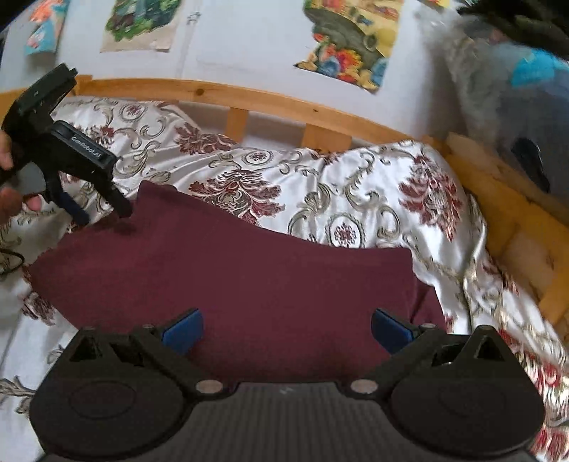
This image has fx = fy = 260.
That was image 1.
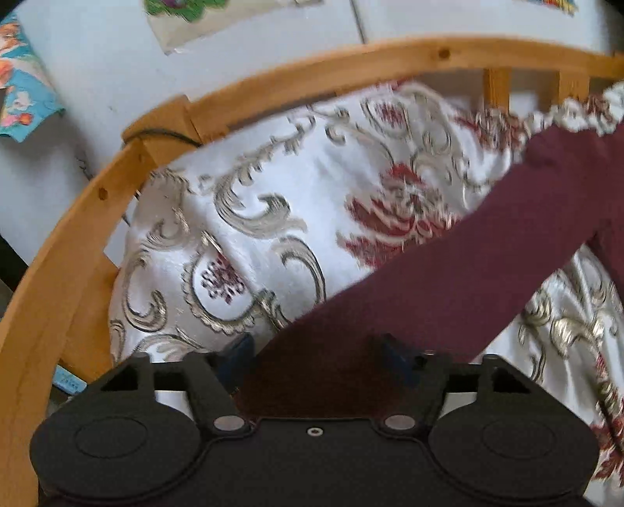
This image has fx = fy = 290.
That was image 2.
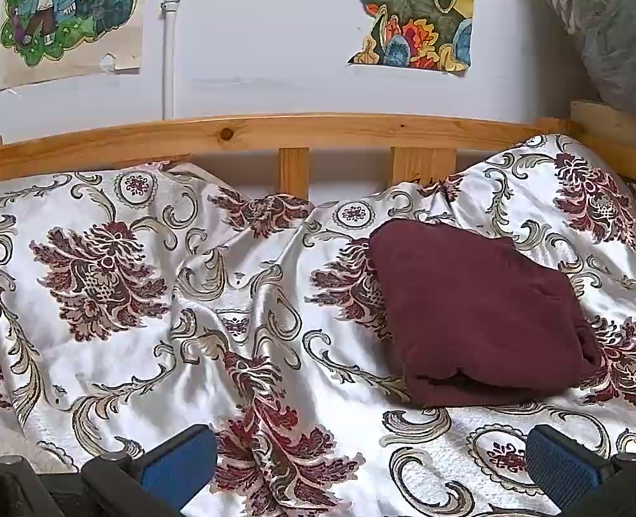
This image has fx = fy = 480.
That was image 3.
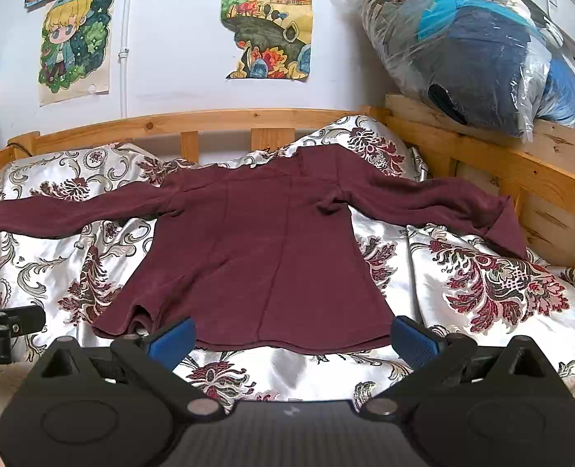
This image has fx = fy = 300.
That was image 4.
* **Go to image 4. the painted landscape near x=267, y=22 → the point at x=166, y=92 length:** 34.7 cm
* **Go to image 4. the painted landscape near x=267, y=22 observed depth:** 71.0 cm
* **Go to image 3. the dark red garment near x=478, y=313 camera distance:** 41.9 cm
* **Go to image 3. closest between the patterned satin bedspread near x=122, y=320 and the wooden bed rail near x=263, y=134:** The patterned satin bedspread
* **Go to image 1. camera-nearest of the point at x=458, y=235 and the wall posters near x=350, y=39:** The point at x=458, y=235
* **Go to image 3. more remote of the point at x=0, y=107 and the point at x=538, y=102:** The point at x=538, y=102
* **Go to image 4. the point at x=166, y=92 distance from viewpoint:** 74.4 cm
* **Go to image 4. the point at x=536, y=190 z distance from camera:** 35.7 cm
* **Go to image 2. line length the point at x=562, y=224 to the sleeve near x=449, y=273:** 17.2 cm
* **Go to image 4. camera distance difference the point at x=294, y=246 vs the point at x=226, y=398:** 24.1 cm
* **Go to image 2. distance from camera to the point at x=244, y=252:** 19.3 cm
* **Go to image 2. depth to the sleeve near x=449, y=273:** 21.5 cm
